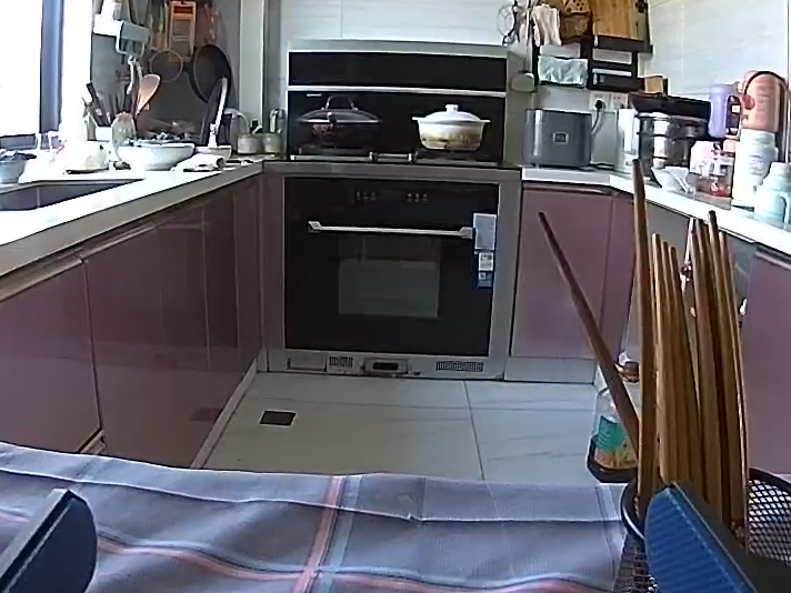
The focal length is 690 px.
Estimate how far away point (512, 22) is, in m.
2.65
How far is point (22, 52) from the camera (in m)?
1.93
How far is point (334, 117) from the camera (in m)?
2.41
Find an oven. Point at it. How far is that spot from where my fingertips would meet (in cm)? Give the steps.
Where the fingertips would meet: at (368, 476), depth ≈ 13.1 cm
Oven: at (399, 269), depth ≈ 242.1 cm
Ahead = object depth - fingertip depth = 242.1 - 13.1 = 229.0 cm
Right of the fingertips ≈ 10.4 cm
Down from the fingertips ≈ -13.5 cm
Distance = sqrt(ahead^2 + right^2 + down^2) = sqrt(229.0^2 + 10.4^2 + (-13.5)^2) = 229.6 cm
